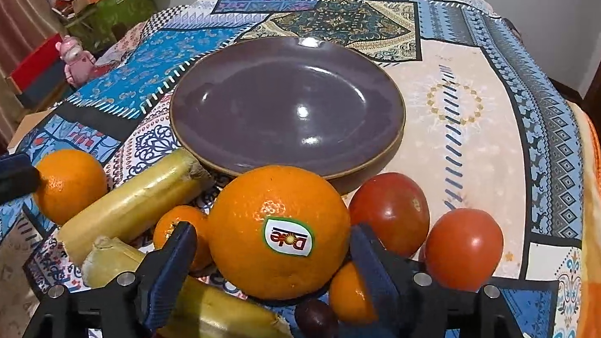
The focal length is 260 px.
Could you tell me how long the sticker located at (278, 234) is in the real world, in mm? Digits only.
20
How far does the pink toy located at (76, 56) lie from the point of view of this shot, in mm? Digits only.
684
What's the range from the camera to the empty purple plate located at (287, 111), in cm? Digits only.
20.7
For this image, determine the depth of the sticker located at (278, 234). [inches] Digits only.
3.7
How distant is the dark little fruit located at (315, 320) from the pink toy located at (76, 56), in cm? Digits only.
102.6
